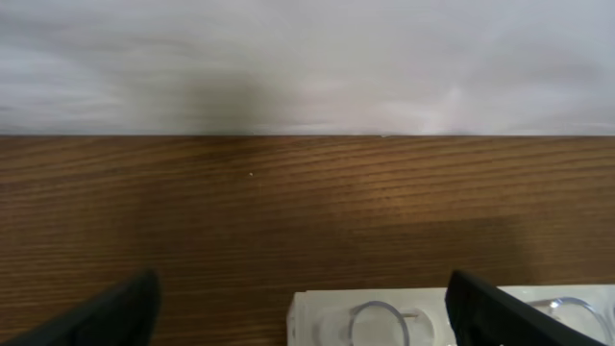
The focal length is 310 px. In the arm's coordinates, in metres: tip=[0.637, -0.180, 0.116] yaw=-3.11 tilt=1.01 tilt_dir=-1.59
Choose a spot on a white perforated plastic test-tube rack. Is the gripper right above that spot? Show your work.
White perforated plastic test-tube rack: at (384, 322)
Where the gripper would land: (296, 304)
Gap right in the image: about 0.035 m
Gap up in the image: about -0.005 m
Image right, in the arm's axes = (cos(yaw), sin(yaw)) = (cos(-3.11), sin(-3.11)) = (-1.000, -0.032)
Image up, in the arm's axes = (-sin(yaw), cos(yaw)) = (0.032, -1.000)
Move = gap right * image right + gap up * image up = 0.035 * (-1.000, -0.032) + (-0.005) * (0.032, -1.000) = (-0.035, 0.004) m
Goal = tip + move = (0.637, -0.180) + (-0.035, 0.004) = (0.602, -0.176) m
Length of the move = sqrt((-0.035)^2 + 0.004^2) = 0.035 m
Lined up (within 0.02 m)? 0.035 >= 0.02, so no
